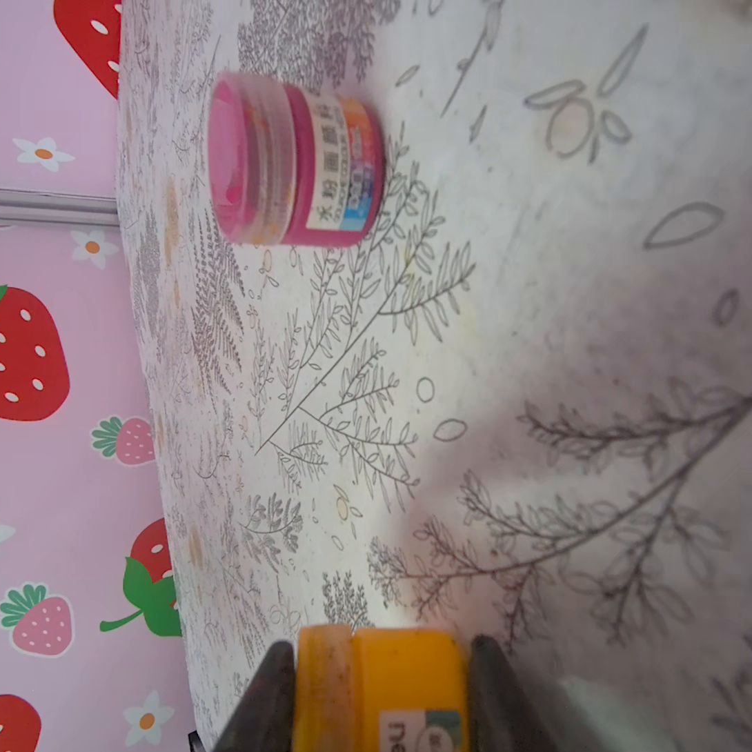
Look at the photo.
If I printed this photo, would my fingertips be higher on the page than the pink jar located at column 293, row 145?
No.
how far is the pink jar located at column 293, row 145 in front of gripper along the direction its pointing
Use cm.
About 4.8 cm, forward only.
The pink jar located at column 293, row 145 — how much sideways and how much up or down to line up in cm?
You'd go 1.9 cm left and 9.0 cm up.
